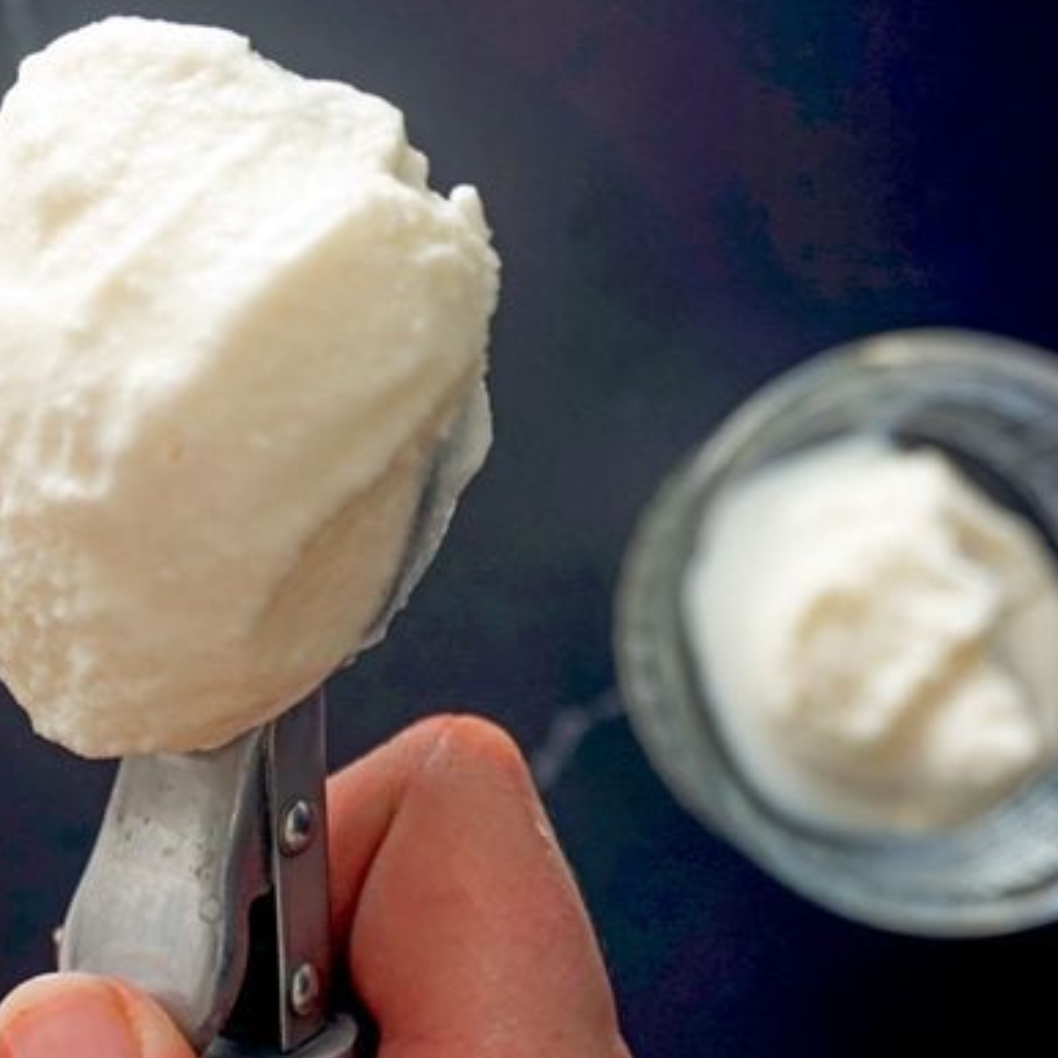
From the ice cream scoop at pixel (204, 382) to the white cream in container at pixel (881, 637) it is 0.191 meters.
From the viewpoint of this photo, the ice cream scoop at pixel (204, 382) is 0.287 meters away.
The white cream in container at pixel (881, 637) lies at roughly 0.447 meters from the camera.
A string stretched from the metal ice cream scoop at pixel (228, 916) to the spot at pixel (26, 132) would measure 0.083 meters.
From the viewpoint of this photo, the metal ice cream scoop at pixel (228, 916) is 0.317 meters away.
